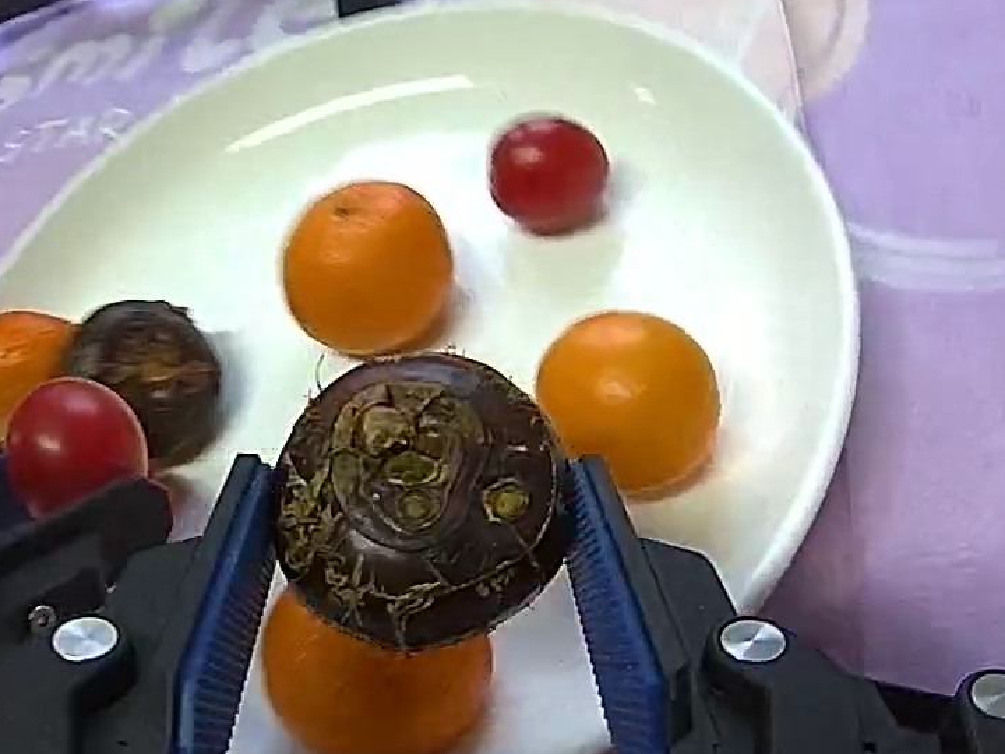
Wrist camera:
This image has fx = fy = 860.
If paper is unrolled rightward across the image from beyond both, which of the red tomato at (545, 162) or the small orange at (366, 270) vanishes under it second?
a) the small orange
b) the red tomato
b)
If x increases rightward in the image, is the image x of the small orange at (366, 270) minus the image x of the red tomato at (545, 162) positive or negative?
a) positive
b) negative
b)
